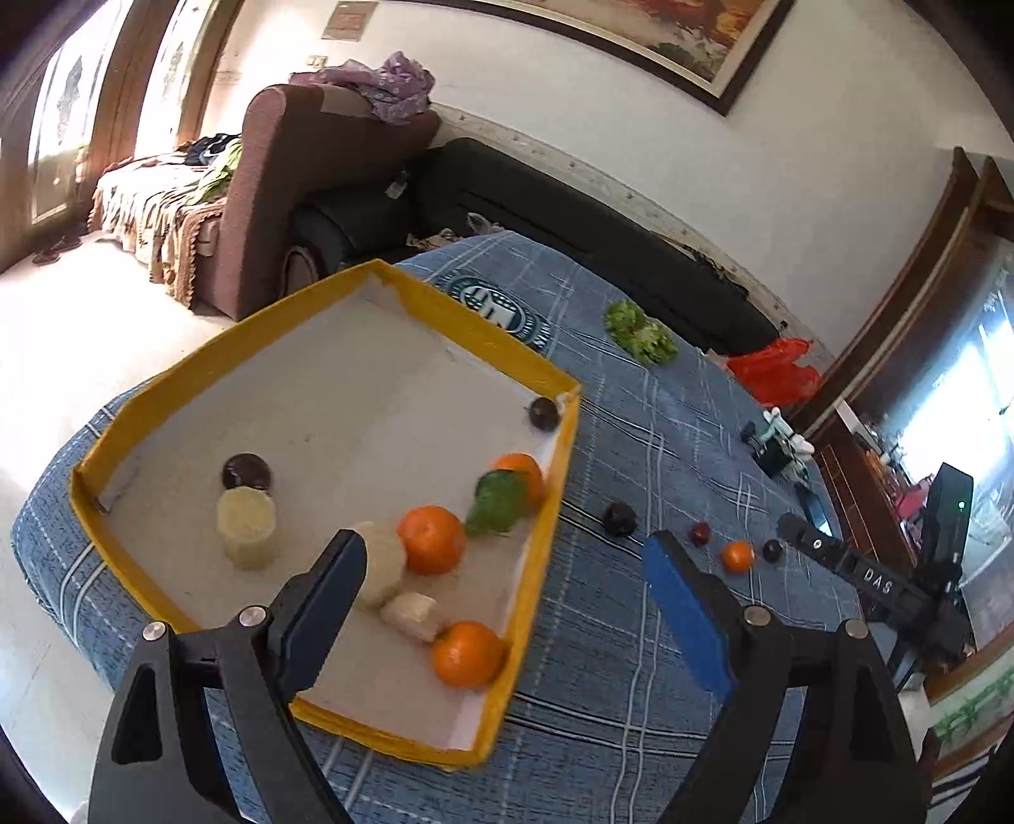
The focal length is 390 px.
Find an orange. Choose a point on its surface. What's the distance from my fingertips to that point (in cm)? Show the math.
Where the fingertips would meet: at (504, 527), depth ~ 13.1 cm
Orange: at (431, 533), depth ~ 18.9 cm
Ahead = object depth - fingertip depth = 18.9 - 13.1 = 5.8 cm
Right of the fingertips ~ -3.7 cm
Down from the fingertips ~ 1.9 cm
Distance = sqrt(ahead**2 + right**2 + down**2) = sqrt(5.8**2 + (-3.7)**2 + 1.9**2) = 7.1 cm
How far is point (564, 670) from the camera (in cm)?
19.8
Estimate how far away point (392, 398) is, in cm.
28.0
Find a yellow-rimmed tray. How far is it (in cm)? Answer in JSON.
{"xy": [378, 396], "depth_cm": 27.3}
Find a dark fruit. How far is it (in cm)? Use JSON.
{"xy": [244, 470], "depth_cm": 16.4}
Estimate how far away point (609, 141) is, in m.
1.352
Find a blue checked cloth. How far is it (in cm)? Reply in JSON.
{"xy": [607, 725], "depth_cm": 17.8}
